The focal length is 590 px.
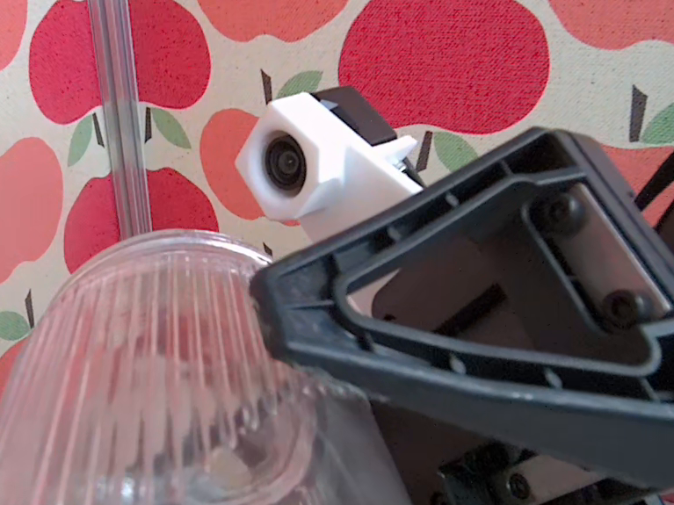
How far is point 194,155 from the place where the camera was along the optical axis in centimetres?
72.9

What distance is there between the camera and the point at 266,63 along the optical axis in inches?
25.69

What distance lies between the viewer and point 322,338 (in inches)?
4.07

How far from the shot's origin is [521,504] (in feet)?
0.51

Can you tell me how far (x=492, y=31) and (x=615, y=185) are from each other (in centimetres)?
48.5

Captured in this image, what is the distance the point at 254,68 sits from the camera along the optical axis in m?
0.66

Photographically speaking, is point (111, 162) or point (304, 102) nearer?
point (304, 102)

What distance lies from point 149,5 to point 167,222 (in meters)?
0.27

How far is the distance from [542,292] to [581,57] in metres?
0.50

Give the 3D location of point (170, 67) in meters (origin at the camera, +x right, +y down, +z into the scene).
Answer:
(-0.205, -0.211, 0.688)

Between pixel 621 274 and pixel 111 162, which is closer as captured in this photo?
pixel 621 274

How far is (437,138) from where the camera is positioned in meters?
0.64

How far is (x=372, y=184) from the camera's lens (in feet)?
0.59

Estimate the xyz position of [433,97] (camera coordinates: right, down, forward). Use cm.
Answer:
(8.5, -14.3, 62.3)

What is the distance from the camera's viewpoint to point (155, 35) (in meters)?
0.68

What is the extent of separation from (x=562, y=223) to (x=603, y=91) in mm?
501
